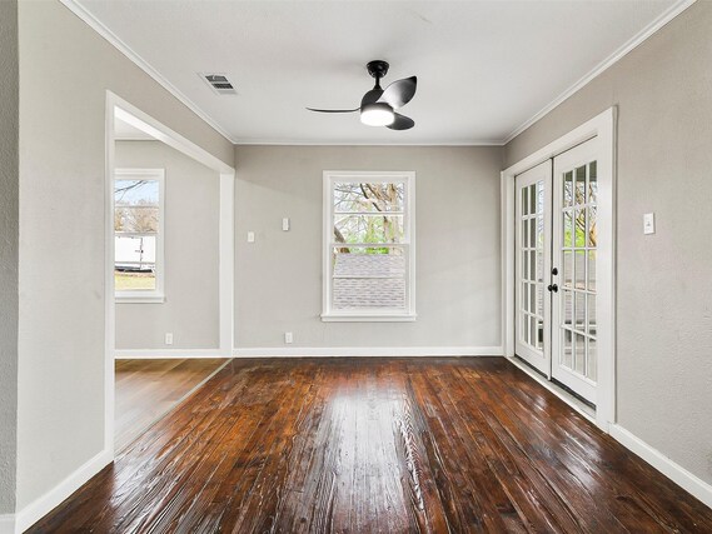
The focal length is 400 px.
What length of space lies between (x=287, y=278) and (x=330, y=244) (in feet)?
2.12

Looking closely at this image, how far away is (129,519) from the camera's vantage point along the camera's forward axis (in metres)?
1.88

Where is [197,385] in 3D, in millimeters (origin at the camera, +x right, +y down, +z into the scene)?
(-1480, 1111, 3782)

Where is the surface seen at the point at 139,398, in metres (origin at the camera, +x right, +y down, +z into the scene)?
(-1.85, 1.12, 3.48)

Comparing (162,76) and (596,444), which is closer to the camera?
(596,444)

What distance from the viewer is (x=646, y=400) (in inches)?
90.6

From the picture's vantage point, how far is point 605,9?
208 cm

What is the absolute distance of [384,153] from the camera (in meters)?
4.66

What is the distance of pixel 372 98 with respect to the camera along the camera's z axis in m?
2.62

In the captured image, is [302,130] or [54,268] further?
[302,130]

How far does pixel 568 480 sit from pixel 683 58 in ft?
7.59

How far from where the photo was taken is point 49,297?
78.2 inches

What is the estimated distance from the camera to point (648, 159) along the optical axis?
2276mm

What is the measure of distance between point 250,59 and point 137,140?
109 inches

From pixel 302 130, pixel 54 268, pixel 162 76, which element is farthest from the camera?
pixel 302 130

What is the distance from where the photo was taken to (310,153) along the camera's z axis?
469cm

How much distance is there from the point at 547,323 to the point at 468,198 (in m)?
1.71

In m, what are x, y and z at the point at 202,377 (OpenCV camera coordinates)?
(-1.53, 1.10, 4.04)

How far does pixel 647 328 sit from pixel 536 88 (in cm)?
199

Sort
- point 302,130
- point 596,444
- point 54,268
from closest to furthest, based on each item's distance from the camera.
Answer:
point 54,268 → point 596,444 → point 302,130

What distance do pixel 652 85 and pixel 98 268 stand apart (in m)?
3.35

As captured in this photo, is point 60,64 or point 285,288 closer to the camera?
point 60,64

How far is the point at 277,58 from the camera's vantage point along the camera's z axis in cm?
269
